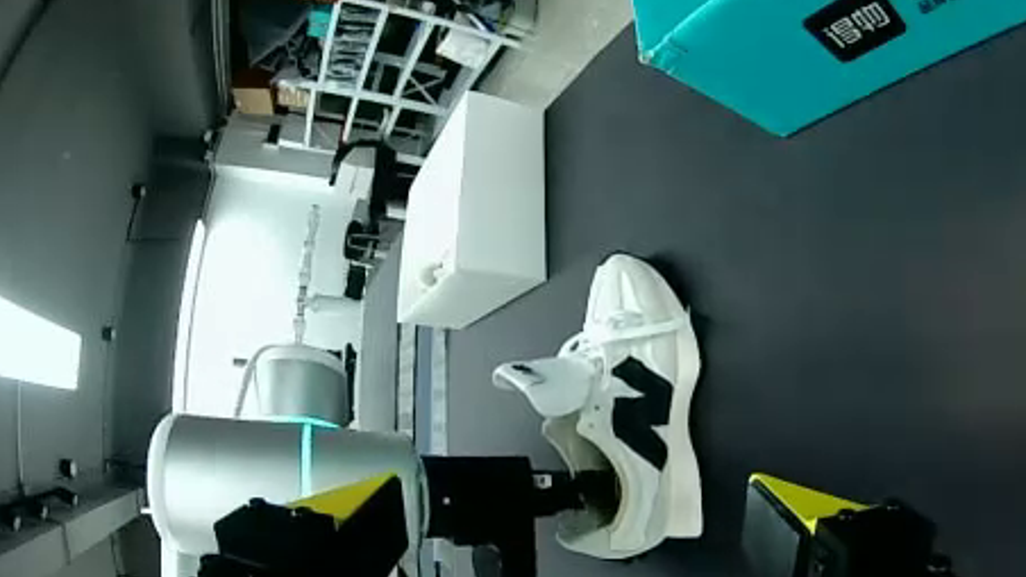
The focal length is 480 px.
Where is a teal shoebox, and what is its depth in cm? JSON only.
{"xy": [897, 10], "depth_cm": 19.9}
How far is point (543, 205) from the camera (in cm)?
71.5
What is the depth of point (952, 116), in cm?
23.0
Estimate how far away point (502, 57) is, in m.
3.444
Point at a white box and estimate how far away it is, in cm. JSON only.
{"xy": [475, 239], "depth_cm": 63.6}
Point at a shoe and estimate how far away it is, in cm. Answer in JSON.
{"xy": [616, 391], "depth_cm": 39.8}
